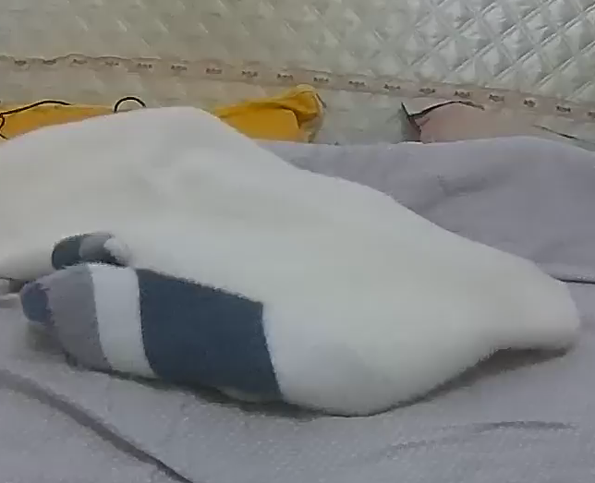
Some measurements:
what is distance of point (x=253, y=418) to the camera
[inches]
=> 19.2 inches
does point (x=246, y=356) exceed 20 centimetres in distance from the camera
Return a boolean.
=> true
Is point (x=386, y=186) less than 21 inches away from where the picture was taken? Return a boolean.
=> false
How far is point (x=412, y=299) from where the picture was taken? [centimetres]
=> 58.6 centimetres
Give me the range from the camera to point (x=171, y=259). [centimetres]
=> 57.2 centimetres
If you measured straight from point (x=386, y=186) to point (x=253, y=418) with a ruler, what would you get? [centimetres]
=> 42.3 centimetres
